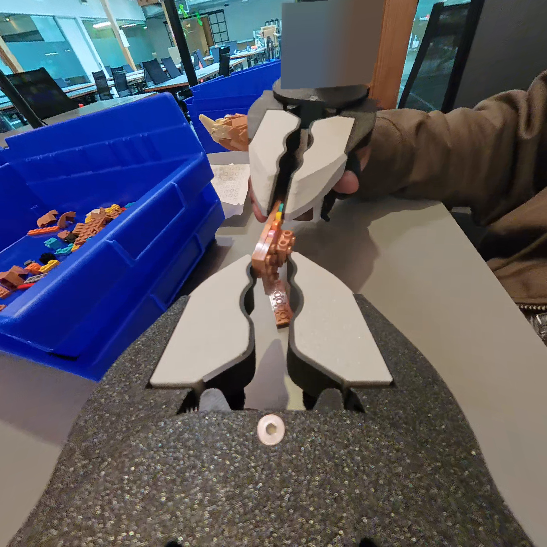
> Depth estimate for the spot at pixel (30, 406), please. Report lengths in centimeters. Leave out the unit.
17.8
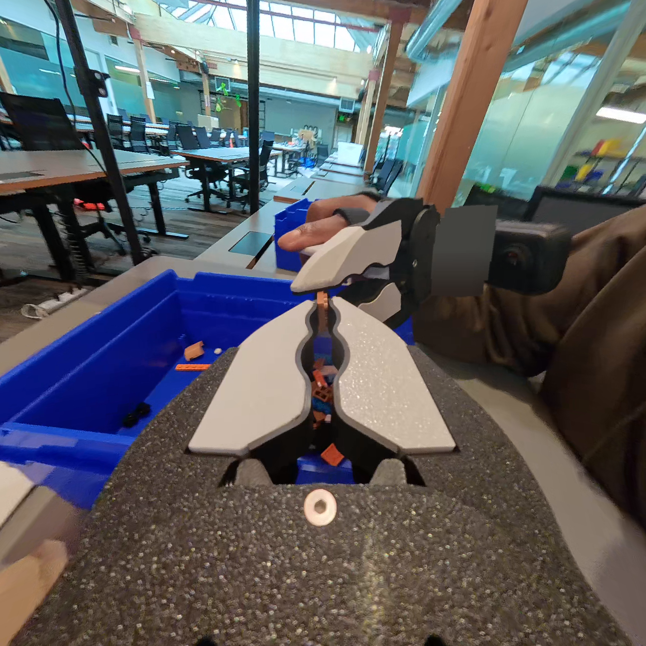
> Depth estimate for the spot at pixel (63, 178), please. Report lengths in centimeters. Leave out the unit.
147.3
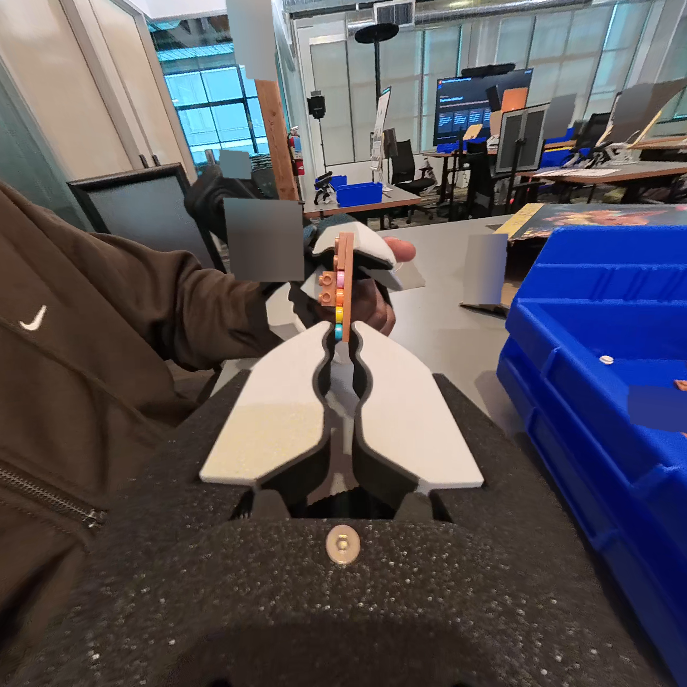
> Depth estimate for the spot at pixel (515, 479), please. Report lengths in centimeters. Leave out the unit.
6.5
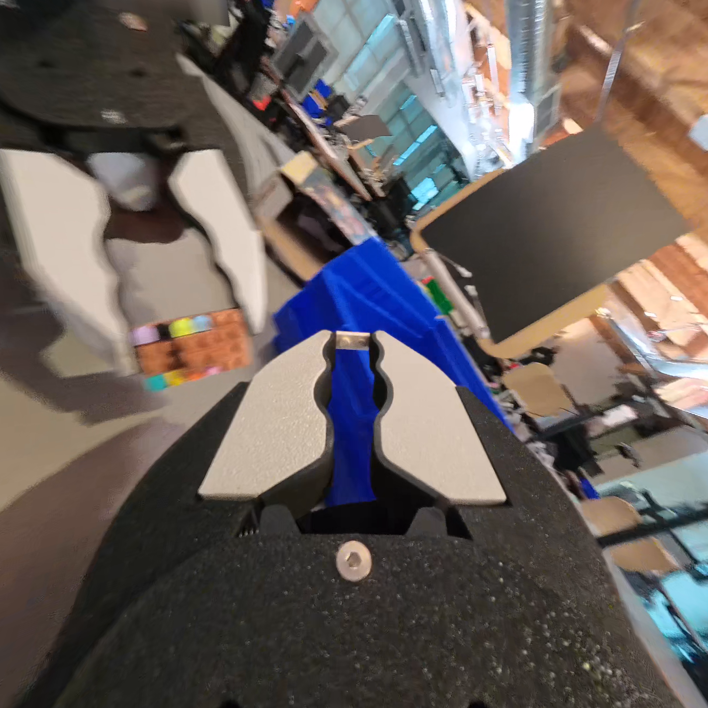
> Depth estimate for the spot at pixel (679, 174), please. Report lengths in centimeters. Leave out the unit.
326.5
